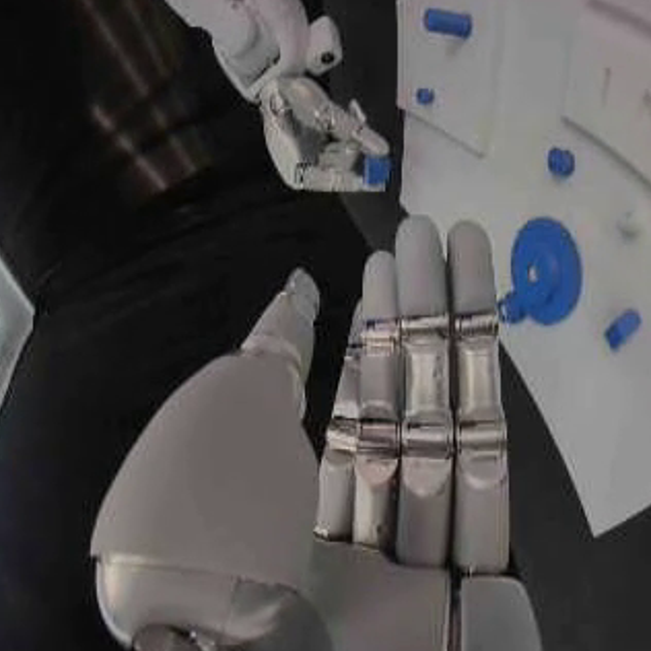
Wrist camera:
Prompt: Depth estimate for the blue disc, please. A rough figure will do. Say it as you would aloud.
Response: one hundred sixty-one millimetres

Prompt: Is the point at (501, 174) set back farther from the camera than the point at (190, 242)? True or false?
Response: false

